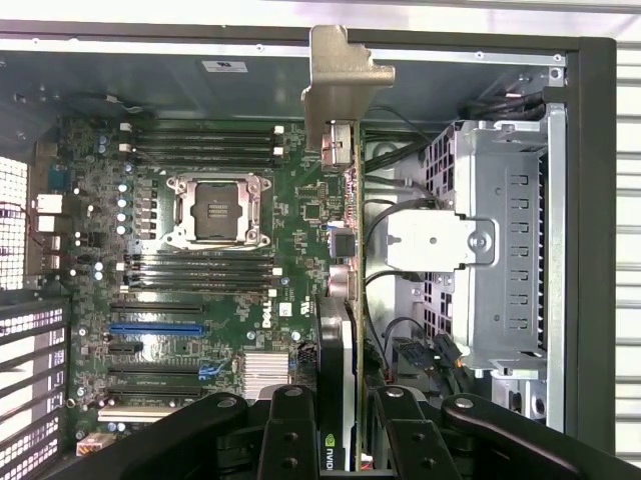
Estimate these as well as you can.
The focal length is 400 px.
camera-to-point at column 103, row 409 distance: 14.6 in
the point at column 257, row 162 / the point at column 103, row 409 distance: 11.0 in
distance the point at column 191, row 343 to the point at column 448, row 134: 12.0 in
the point at column 329, row 426 distance from lens: 5.0 in
measured depth of the point at column 191, row 343: 15.1 in
distance camera to the point at column 257, row 162: 15.2 in
